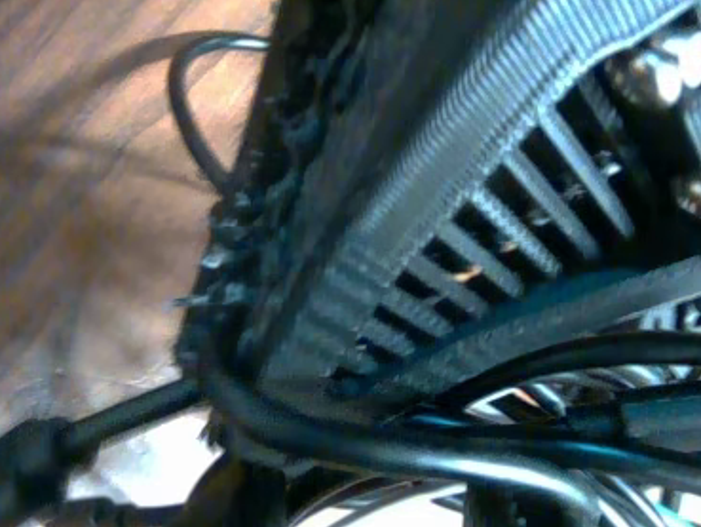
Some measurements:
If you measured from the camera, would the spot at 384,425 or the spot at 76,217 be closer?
spot at 384,425
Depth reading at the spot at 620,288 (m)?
0.068
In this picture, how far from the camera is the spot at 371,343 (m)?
0.069
